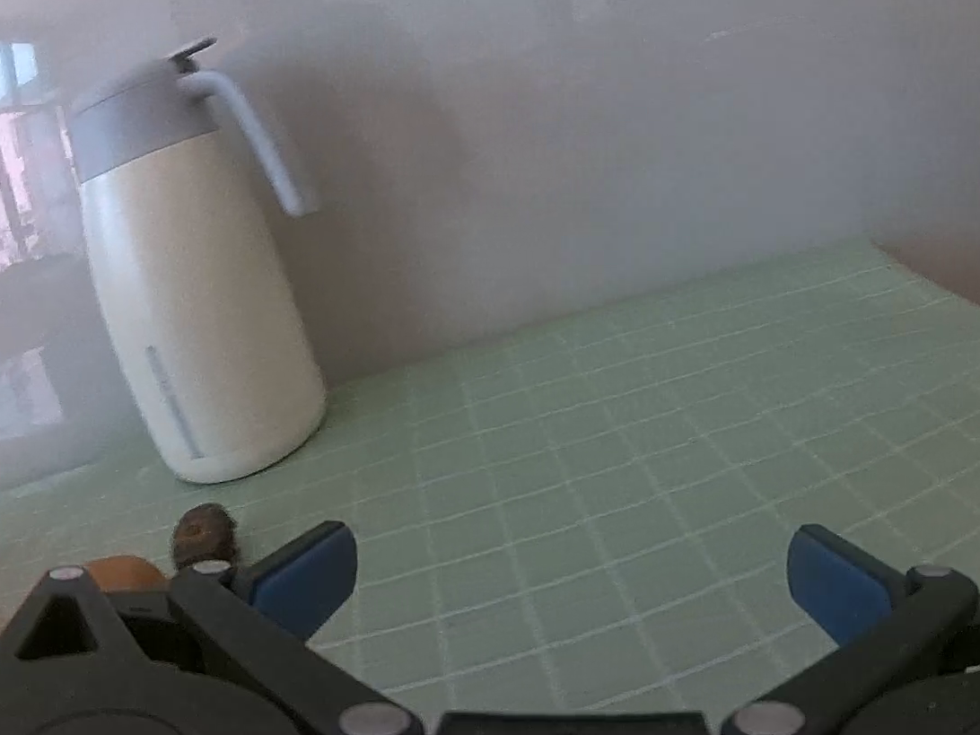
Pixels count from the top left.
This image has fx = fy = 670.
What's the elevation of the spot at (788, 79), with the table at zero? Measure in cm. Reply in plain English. It's 15.1 centimeters up.
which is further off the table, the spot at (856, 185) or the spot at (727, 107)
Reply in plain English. The spot at (727, 107) is higher.
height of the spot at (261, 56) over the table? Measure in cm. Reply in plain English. It's 25.3 centimeters up.
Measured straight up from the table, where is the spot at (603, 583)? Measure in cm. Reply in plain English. Its height is 0.0 centimeters.
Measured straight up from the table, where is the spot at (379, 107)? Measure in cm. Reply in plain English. Its height is 18.9 centimeters.
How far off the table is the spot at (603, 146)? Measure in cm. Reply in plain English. It's 12.1 centimeters up.
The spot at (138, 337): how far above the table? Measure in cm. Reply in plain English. Its height is 10.8 centimeters.
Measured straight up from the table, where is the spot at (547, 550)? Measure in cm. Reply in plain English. It's 0.0 centimeters up.
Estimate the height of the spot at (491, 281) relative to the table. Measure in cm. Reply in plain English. Its height is 3.9 centimeters.
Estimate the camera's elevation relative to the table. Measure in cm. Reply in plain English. The camera is at 18.9 centimeters.
